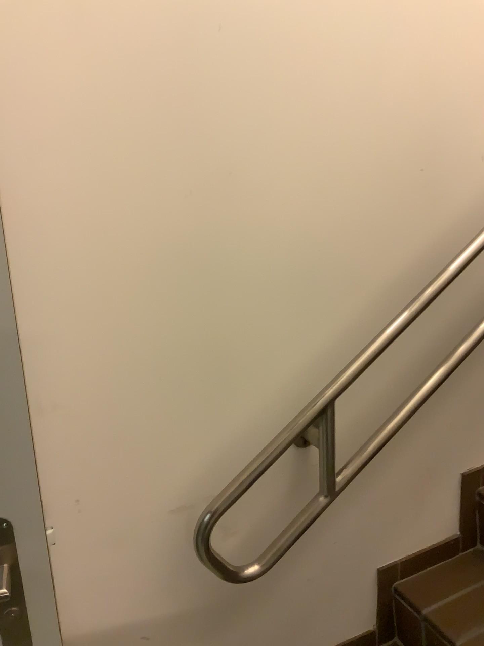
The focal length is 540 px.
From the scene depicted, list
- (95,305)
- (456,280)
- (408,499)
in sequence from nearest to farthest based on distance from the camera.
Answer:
1. (95,305)
2. (456,280)
3. (408,499)

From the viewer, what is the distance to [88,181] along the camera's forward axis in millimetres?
871

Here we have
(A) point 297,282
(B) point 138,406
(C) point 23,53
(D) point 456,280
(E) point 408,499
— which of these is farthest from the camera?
(E) point 408,499

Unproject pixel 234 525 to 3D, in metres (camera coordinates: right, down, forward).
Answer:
(-0.01, 0.44, 1.13)

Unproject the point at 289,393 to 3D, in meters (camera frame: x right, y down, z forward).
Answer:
(0.10, 0.16, 1.13)

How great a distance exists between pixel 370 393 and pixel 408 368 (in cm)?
12

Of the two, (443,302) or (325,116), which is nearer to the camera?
(325,116)

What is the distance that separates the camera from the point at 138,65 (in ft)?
2.85

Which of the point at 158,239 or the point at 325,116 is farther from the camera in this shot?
the point at 325,116

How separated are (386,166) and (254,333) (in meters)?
0.44

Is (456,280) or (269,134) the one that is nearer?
(269,134)

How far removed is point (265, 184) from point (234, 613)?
2.98 ft

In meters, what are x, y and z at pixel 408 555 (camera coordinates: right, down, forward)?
(0.43, 0.61, 1.38)

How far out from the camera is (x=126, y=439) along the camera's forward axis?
0.99m

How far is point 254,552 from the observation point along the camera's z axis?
3.80ft

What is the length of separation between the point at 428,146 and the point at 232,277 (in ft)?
1.74

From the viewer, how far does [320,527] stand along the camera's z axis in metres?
1.23

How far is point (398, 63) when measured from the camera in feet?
3.56

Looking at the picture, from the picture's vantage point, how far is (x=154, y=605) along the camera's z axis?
108 cm

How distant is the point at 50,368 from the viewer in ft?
2.96

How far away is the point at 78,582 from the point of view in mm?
998

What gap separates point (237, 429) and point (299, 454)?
174mm

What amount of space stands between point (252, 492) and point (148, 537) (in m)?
0.23
